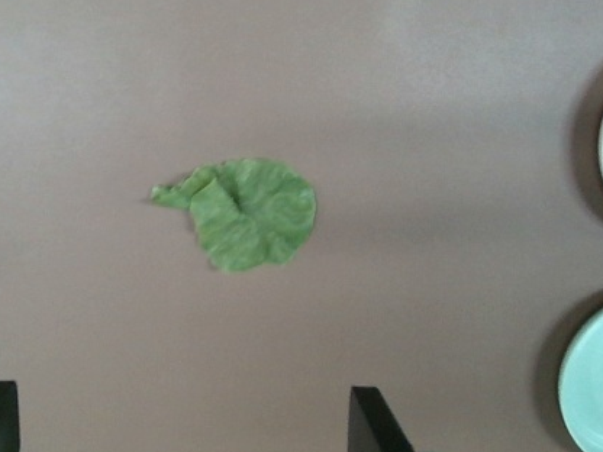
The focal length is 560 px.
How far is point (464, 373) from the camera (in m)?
0.561
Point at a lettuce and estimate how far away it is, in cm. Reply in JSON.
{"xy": [245, 215], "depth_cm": 51.6}
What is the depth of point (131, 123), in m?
0.509
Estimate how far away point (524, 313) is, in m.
0.553
